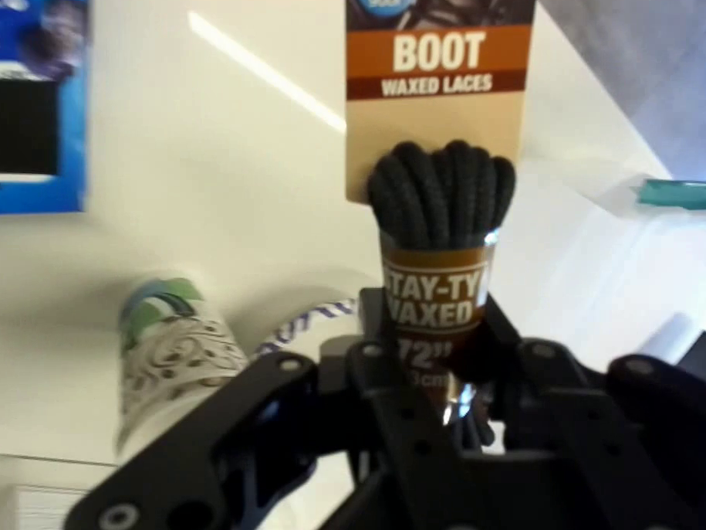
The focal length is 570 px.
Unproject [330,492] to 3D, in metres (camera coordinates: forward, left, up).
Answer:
(0.637, 0.026, -0.257)

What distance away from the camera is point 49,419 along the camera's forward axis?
1.323ft

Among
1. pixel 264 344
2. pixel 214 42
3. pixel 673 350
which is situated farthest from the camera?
pixel 673 350

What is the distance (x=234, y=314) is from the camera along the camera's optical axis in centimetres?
42.1

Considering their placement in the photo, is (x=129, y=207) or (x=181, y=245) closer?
(x=129, y=207)

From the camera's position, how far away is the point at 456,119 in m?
0.140

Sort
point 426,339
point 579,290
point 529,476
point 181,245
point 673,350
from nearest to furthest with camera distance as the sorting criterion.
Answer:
point 529,476, point 426,339, point 181,245, point 673,350, point 579,290

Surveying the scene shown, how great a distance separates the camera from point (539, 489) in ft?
0.297

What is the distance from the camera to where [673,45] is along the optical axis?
5.554 ft

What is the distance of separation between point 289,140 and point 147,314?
0.459ft

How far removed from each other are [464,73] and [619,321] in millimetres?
488

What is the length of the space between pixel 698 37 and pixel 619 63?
28.9 centimetres

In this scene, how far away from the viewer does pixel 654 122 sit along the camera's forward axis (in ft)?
6.101

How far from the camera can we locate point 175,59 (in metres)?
0.298

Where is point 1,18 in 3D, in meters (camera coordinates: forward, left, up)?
(0.220, 0.141, 0.099)

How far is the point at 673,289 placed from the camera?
0.506m

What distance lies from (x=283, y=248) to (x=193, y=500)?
326 mm

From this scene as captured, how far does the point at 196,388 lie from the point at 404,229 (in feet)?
0.619

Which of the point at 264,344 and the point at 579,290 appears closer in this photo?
the point at 264,344

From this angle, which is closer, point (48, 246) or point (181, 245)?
point (48, 246)

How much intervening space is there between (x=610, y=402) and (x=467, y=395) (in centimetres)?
5.7

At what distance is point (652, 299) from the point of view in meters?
0.525

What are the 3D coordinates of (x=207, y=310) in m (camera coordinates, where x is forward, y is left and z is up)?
(0.356, 0.093, -0.029)
